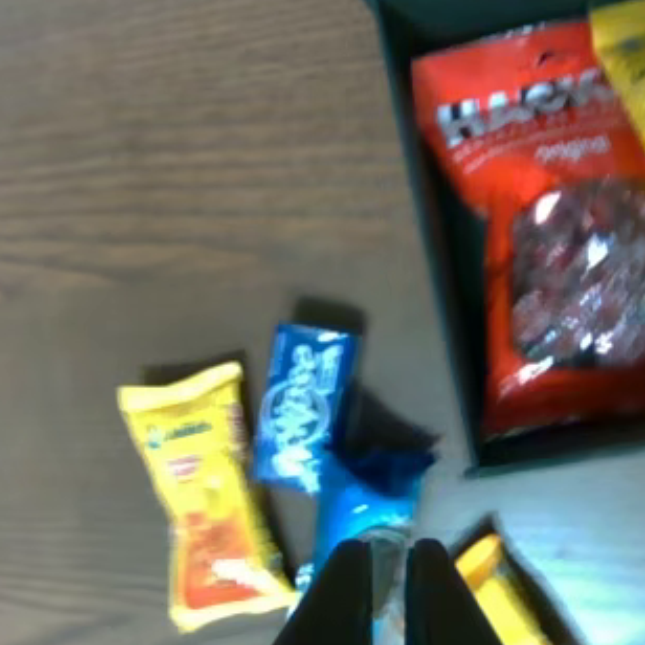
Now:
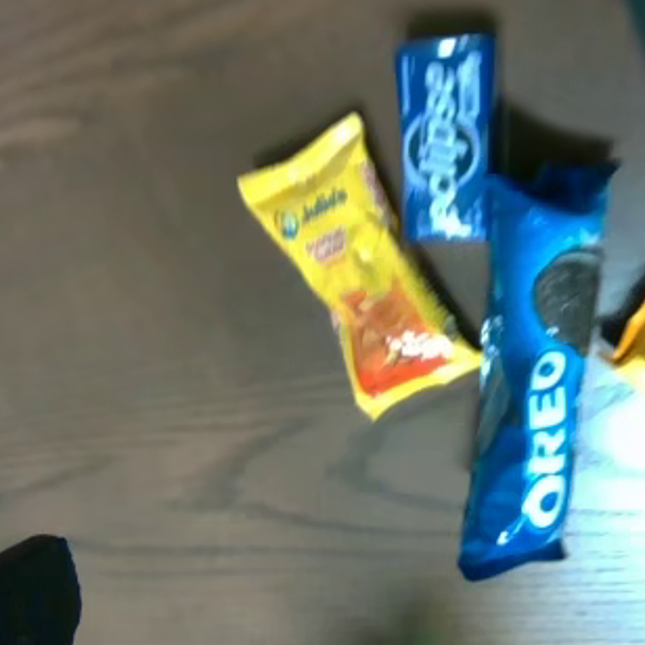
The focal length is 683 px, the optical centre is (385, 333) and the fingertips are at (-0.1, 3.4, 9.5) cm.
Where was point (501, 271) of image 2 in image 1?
[319, 529]
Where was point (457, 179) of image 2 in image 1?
[304, 438]
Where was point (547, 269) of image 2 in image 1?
[355, 538]
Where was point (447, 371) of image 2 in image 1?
[260, 603]
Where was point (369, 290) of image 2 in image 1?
[210, 513]
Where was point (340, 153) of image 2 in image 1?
[212, 391]
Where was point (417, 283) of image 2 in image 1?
[254, 517]
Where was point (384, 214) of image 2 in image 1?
[240, 451]
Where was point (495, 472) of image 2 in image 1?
out of view
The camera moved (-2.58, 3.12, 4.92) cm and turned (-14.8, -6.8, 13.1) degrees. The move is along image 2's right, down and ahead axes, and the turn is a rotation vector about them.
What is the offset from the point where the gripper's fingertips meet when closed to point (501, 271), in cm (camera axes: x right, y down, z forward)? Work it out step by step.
Match in image 1: (319, 529)
Lens distortion: small
Corrected for the turn = (319, 529) rotated by (14.8, 6.8, -13.1) degrees = (426, 349)
Parallax in y = 349 - 271 = 78 px
Pixels from centre = 349 - 333 = 16 px
Depth = (focal length · move down - pixels from centre · move ahead) / parallax = (683 · 3.12 - 16 · 4.92) / 78 = (2130.96 - 78.72) / 78 = 2052.24 / 78 = 26.3 cm
Right of the camera = (x - centre x) · depth / focal length = (501 - 385) · 26.3 / 683 = 4.5 cm
Down from the camera = (y - centre y) · depth / focal length = (271 - 333) · 26.3 / 683 = -2.4 cm
From the fingertips = (right, down, depth) - fingertips = (4.5, -2.4, 26.3) - (-0.1, 3.4, 9.5) = (4.6, -5.8, 16.8) cm
Between the fingers? no
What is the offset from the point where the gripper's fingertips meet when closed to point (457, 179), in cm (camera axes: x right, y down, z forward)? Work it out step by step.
Match in image 1: (304, 438)
Lens distortion: small
Corrected for the turn = (304, 438) rotated by (14.8, 6.8, -13.1) degrees = (391, 268)
Parallax in y = 268 - 179 = 89 px
Pixels from centre = 268 - 333 = -65 px
Depth = (focal length · move down - pixels from centre · move ahead) / parallax = (683 · 3.12 - (-65) · 4.92) / 89 = (2130.96 - (-319.8)) / 89 = 2450.76 / 89 = 27.5 cm
Right of the camera = (x - centre x) · depth / focal length = (457 - 385) · 27.5 / 683 = 2.9 cm
Down from the camera = (y - centre y) · depth / focal length = (179 - 333) · 27.5 / 683 = -6.2 cm
From the fingertips = (right, down, depth) - fingertips = (2.9, -6.2, 27.5) - (-0.1, 3.4, 9.5) = (3.0, -9.6, 18.0) cm
Between the fingers? no
